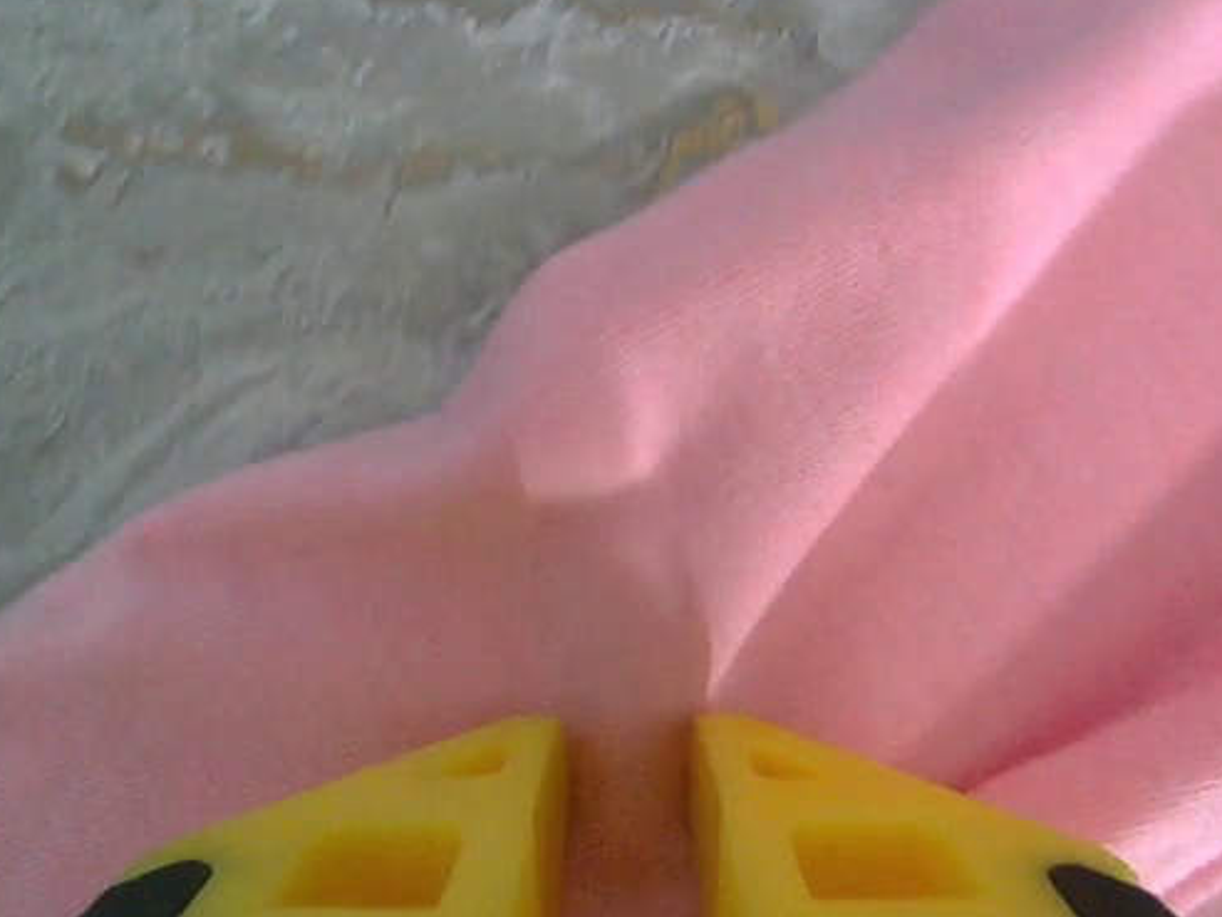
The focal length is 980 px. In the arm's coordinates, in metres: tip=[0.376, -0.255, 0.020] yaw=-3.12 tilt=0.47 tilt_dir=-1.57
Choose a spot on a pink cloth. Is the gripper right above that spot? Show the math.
Pink cloth: at (950, 442)
Where the gripper would land: (625, 771)
Gap right in the picture ≈ 0.030 m
Gap up in the picture ≈ 0.030 m
Picture right, in the arm's axes = (cos(yaw), sin(yaw)) = (cos(-3.12), sin(-3.12)) = (-1.000, -0.022)
Picture up, in the arm's axes = (-sin(yaw), cos(yaw)) = (0.022, -1.000)
Move = gap right * picture right + gap up * picture up = 0.030 * (-1.000, -0.022) + 0.030 * (0.022, -1.000) = (-0.029, -0.031) m
Goal = tip + move = (0.376, -0.255) + (-0.029, -0.031) = (0.347, -0.286) m
Distance to move = sqrt((-0.029)^2 + (-0.031)^2) = 0.042 m
Lined up (within 0.02 m)? 0.042 >= 0.02, so no
